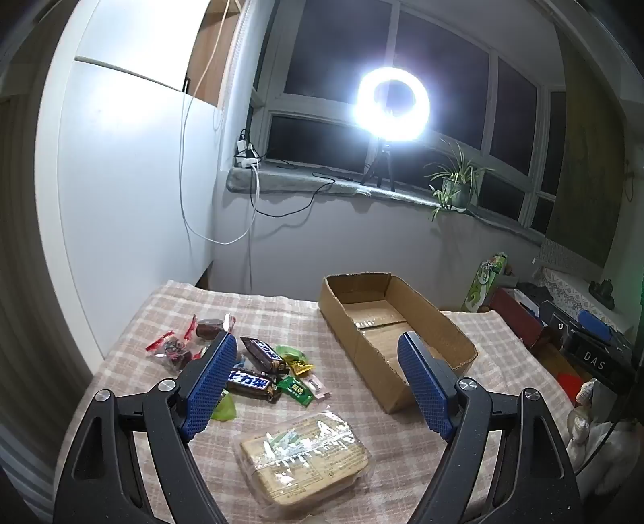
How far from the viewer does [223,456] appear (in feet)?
0.61

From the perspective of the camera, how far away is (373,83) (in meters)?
0.67

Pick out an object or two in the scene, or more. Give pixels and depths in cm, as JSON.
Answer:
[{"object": "open cardboard box", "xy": [407, 323], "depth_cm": 45.9}, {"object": "checked tablecloth", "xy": [362, 403], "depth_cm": 28.5}]

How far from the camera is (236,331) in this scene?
36.9 centimetres

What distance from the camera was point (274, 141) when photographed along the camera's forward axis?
1.41 m

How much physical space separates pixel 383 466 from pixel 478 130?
207.0 centimetres

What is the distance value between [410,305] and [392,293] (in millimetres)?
56

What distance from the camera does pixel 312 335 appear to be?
0.40m

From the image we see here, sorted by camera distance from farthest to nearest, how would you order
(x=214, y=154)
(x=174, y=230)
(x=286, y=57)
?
(x=286, y=57) > (x=214, y=154) > (x=174, y=230)

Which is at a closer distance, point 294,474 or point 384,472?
point 294,474

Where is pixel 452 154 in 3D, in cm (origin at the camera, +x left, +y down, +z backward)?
(-97.1, -81.4, -145.7)

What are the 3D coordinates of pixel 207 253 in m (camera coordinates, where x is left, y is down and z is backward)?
(0.370, -0.050, -0.780)

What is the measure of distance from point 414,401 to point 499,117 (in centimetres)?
216.1

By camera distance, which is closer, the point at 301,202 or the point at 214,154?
the point at 214,154

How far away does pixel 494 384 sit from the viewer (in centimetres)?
31.4

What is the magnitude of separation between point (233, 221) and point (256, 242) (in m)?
0.11

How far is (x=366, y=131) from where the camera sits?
140.8 cm

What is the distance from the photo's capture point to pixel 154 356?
0.28 meters
